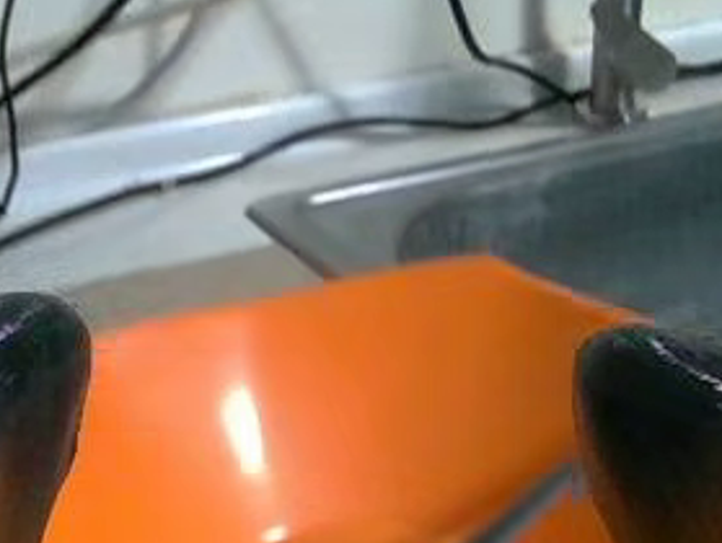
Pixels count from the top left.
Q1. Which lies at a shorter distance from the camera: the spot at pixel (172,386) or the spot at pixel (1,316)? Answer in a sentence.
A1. Between the spot at pixel (1,316) and the spot at pixel (172,386), the nearer to the camera turns out to be the spot at pixel (1,316).

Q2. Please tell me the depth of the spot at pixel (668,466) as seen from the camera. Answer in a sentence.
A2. Relative to the camera, the spot at pixel (668,466) sits at a depth of 89mm.

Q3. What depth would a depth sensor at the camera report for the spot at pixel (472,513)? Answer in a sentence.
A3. The range from the camera to the spot at pixel (472,513) is 287mm.

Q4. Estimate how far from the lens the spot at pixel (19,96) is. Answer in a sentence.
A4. The z-distance from the camera to the spot at pixel (19,96) is 576mm.

